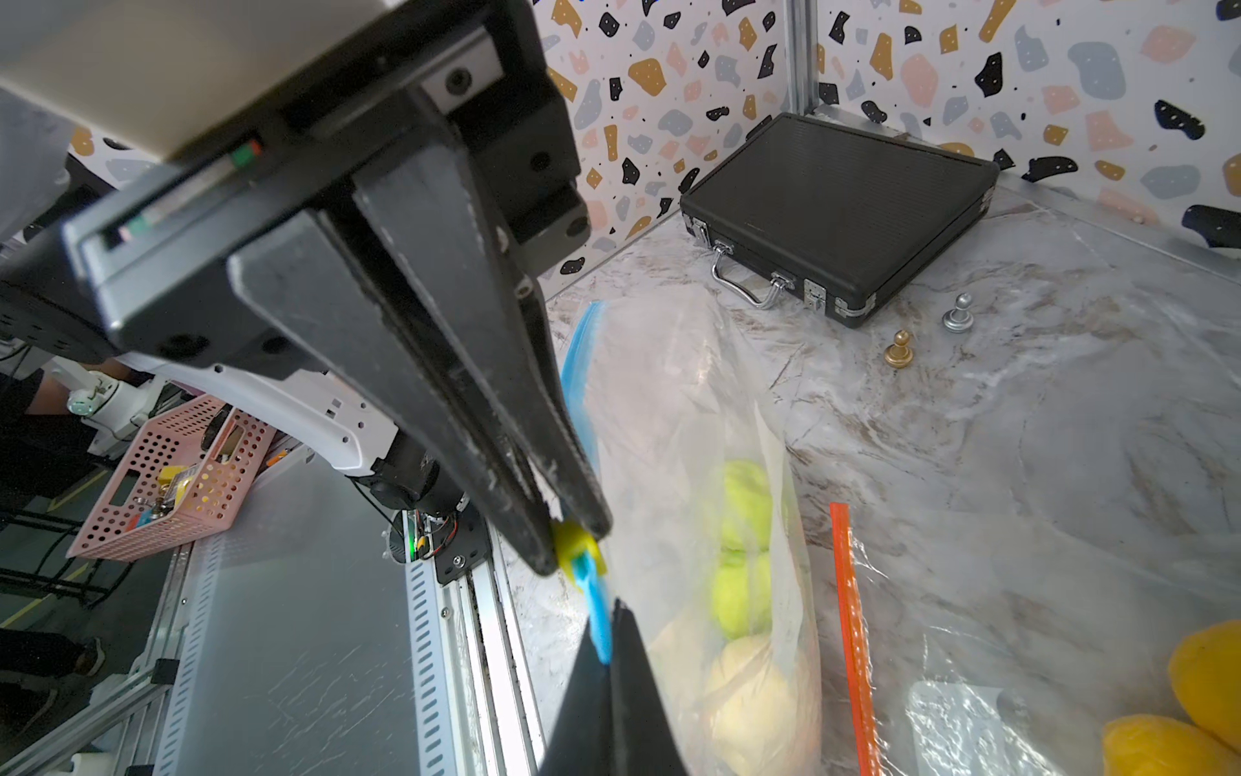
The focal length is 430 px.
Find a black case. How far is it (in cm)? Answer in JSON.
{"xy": [834, 205], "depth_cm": 49.6}
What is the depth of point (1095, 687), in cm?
28.3
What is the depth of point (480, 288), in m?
0.077
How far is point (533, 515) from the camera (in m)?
0.084
